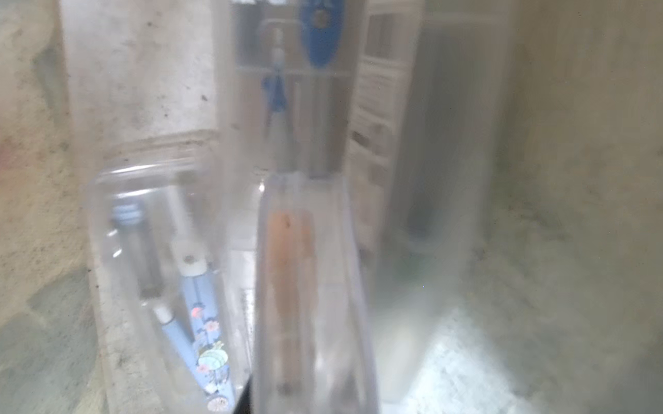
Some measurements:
Prompt: Depth comparison between the spot at pixel (x=109, y=25) and the spot at pixel (x=198, y=325): which is farther?
Response: The spot at pixel (x=198, y=325).

Prompt: how far apart the spot at pixel (x=144, y=148) and the spot at pixel (x=647, y=133)
(Unit: millimeters) A rough figure will do.
Response: Approx. 137 mm.

Prompt: What's the as-the-crow-flies distance from the spot at pixel (x=109, y=25) to the spot at pixel (x=606, y=139) (millimeters)? A rough figure will do.
Response: Approx. 136 mm.

